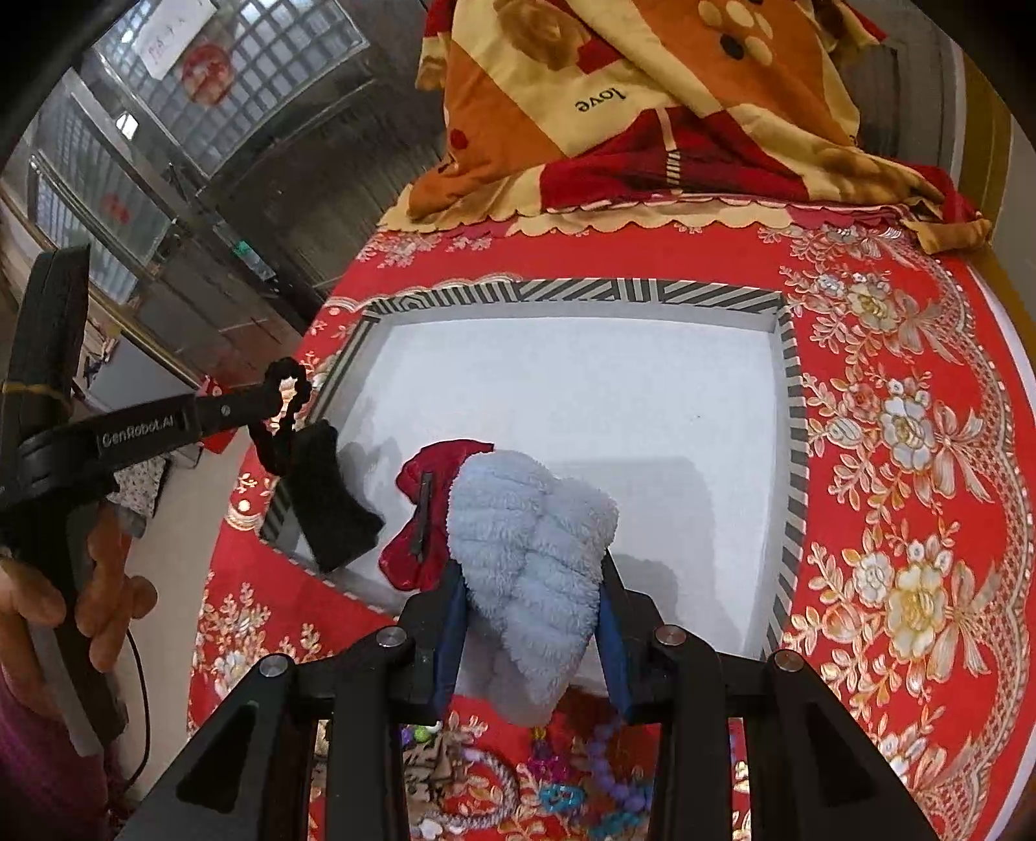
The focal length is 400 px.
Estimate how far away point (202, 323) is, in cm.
127.3
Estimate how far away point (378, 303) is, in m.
0.32
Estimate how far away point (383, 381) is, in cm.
32.0
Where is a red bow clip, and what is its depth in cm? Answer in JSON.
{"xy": [421, 524], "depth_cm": 22.2}
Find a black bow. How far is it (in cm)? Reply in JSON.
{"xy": [330, 505], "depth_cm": 24.5}
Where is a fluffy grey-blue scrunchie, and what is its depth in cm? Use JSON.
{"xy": [531, 550], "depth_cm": 10.1}
